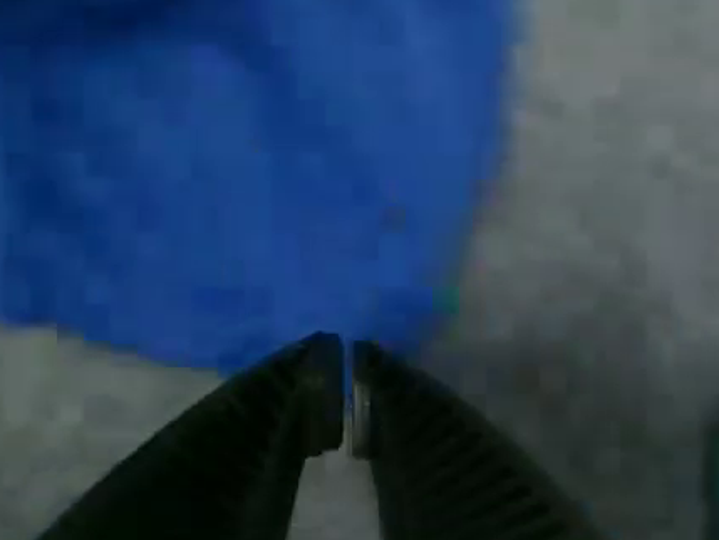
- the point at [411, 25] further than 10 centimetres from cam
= yep
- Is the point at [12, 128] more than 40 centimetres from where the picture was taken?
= nope
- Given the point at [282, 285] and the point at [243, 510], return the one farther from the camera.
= point at [282, 285]
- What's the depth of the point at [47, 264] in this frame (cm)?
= 20.5
